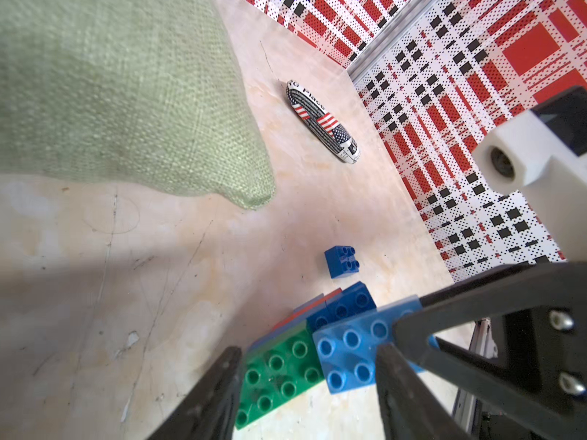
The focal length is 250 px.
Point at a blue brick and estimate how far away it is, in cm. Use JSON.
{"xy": [342, 263], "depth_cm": 28.1}
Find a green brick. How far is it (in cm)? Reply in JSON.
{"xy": [283, 367], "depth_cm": 14.8}
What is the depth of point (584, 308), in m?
0.092
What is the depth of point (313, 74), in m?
0.514
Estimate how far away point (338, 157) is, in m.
0.426
